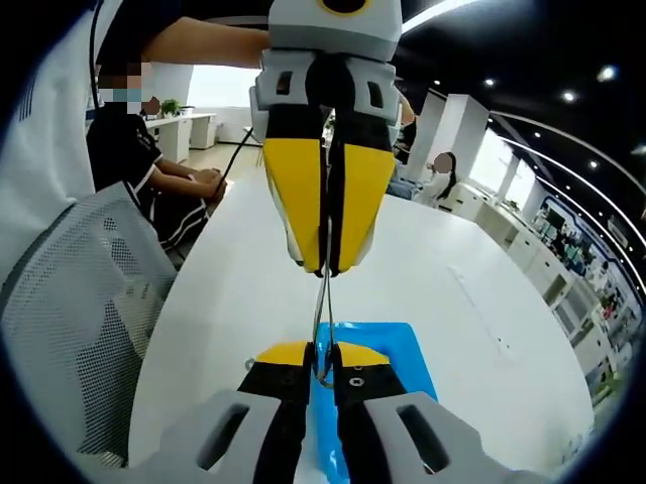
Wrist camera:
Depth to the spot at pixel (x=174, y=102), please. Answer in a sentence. In camera coordinates, the spot at pixel (x=174, y=102) has a depth of 227.3 cm.
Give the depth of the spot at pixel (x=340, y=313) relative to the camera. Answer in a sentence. The estimated depth of the spot at pixel (x=340, y=313) from the camera is 29.6 cm.
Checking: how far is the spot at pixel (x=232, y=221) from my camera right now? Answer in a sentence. The spot at pixel (x=232, y=221) appears at a camera distance of 41.1 cm.
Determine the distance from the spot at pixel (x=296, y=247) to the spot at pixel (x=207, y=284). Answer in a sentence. The direct distance between the spot at pixel (x=296, y=247) and the spot at pixel (x=207, y=284) works out to 25.7 cm.
